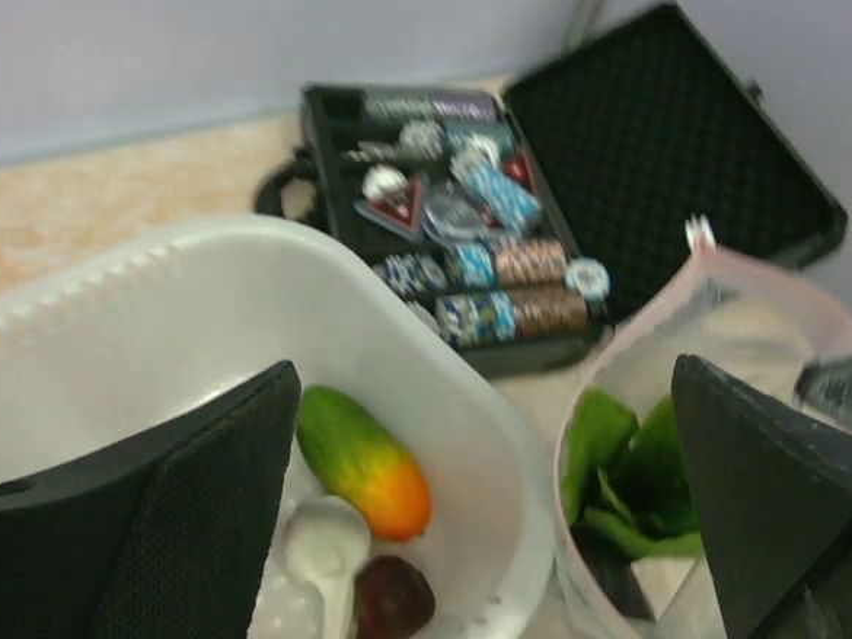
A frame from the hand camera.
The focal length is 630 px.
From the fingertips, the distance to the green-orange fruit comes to 27.8 centimetres.
